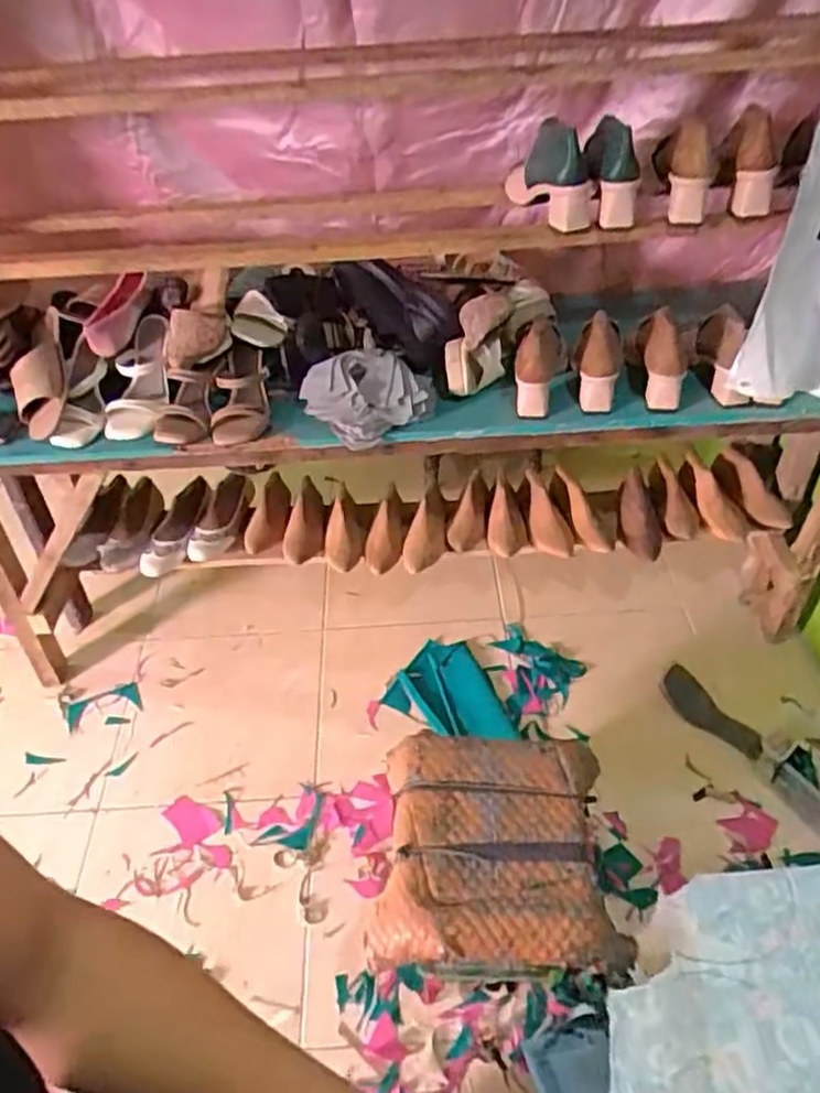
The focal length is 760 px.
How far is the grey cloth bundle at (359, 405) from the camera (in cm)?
118.8
